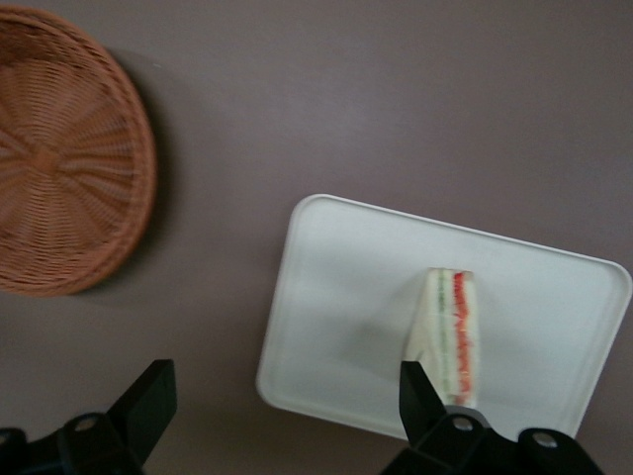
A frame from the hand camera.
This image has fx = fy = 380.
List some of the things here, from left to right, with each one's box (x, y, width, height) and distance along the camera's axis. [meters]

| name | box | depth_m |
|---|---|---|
| brown wicker basket | [0, 7, 156, 289] | 0.433 |
| white rectangular tray | [257, 195, 375, 244] | 0.442 |
| sandwich | [404, 268, 76, 140] | 0.383 |

